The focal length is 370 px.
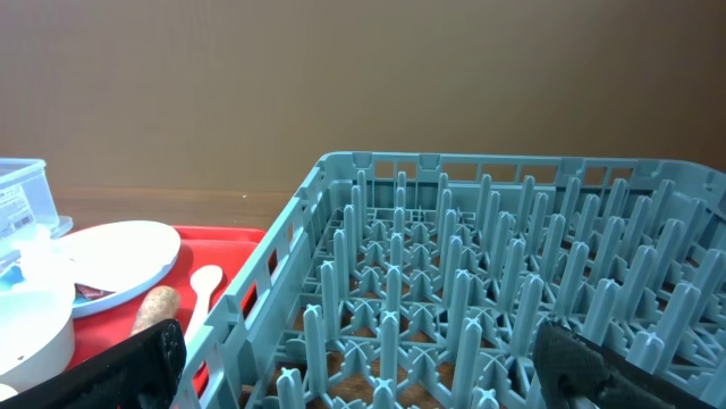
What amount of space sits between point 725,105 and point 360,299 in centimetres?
59.6

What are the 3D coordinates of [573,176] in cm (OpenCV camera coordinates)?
(29.1, -3.6, 49.8)

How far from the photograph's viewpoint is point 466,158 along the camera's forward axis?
0.51m

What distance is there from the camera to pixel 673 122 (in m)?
0.54

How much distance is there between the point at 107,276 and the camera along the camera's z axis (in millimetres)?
427

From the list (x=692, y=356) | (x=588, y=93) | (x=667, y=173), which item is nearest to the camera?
(x=692, y=356)

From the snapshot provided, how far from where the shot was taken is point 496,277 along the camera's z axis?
396 millimetres

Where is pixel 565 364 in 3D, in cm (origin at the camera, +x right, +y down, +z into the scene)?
(4.6, 3.6, 8.2)

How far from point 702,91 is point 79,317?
2.735ft

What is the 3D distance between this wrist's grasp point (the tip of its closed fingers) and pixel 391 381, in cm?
20.7

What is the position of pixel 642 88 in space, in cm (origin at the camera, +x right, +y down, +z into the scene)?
(40.9, -16.7, 52.6)

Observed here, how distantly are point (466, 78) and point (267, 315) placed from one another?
1.441 ft

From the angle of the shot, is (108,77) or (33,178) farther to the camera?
(108,77)

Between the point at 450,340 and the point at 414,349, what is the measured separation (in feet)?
0.11

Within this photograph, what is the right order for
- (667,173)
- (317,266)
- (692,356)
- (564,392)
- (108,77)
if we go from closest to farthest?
(564,392), (692,356), (317,266), (667,173), (108,77)

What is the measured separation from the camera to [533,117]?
1.834ft

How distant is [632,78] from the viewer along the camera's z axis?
52.3cm

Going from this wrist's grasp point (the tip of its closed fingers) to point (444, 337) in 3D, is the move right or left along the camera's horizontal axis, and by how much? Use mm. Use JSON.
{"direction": "right", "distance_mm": 75}

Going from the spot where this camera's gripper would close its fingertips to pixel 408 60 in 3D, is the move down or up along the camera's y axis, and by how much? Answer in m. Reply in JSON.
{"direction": "up", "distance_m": 0.246}

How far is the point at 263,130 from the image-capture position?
2.016ft

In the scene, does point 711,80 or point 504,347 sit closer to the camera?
point 504,347

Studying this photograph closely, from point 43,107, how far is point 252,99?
1.261 feet

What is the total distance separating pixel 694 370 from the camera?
11.41 inches

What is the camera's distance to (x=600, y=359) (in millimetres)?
71

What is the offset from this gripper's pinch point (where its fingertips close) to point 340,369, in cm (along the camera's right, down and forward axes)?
(-1.5, 10.2, 20.7)

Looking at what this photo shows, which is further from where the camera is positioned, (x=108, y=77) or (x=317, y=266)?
(x=108, y=77)

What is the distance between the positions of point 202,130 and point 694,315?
68.7cm
